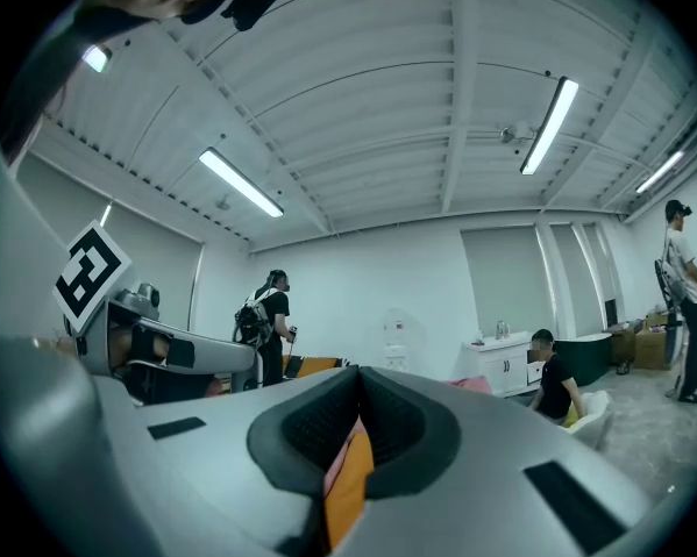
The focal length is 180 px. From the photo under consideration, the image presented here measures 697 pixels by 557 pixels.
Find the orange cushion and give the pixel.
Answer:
[348, 478]

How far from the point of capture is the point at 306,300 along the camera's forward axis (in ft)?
10.365

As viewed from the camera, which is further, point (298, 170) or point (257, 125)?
point (298, 170)

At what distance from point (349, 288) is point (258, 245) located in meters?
2.321

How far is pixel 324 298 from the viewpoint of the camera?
306.8 centimetres

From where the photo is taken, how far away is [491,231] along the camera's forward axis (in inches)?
98.99

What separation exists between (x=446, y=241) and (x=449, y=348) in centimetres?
169.7

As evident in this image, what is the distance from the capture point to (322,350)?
283.9 centimetres

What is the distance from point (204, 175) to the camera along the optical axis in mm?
1881

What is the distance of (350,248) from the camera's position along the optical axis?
3153mm

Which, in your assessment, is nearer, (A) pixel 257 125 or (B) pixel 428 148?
(A) pixel 257 125

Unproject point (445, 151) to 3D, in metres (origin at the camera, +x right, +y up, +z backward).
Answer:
(1.164, 1.552, -1.703)

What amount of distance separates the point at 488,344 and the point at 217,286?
4.496 meters

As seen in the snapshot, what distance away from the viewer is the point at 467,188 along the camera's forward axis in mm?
2260

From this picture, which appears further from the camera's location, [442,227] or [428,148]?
[442,227]

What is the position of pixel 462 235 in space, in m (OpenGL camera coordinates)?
(1.961, 0.743, -2.669)

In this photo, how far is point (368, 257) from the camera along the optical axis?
3002 millimetres

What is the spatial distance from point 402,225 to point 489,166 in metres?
1.659
